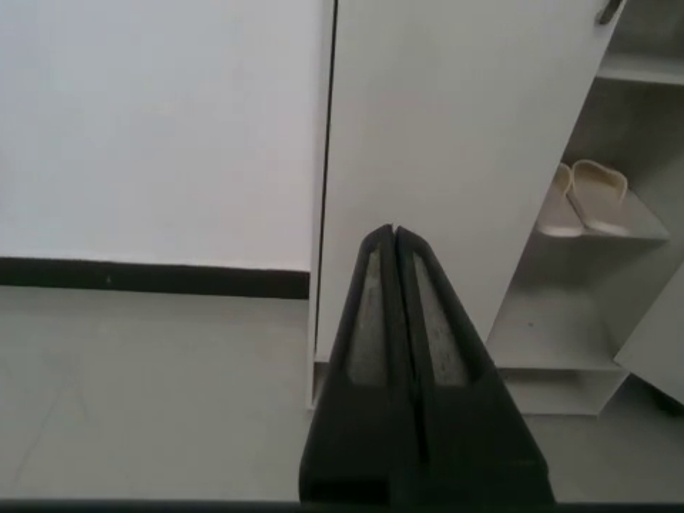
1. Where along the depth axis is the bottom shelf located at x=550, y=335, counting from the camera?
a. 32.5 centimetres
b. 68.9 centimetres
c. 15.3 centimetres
b
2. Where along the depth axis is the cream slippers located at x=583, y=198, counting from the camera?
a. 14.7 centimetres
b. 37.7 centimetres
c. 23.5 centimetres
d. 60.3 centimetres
d
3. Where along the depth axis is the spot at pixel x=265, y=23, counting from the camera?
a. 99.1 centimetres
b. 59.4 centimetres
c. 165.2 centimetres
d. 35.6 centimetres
b
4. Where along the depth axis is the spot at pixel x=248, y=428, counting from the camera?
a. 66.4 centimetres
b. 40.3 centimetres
a
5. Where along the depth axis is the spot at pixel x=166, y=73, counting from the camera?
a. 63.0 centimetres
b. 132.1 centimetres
a
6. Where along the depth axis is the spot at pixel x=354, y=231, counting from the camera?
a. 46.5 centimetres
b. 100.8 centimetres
a
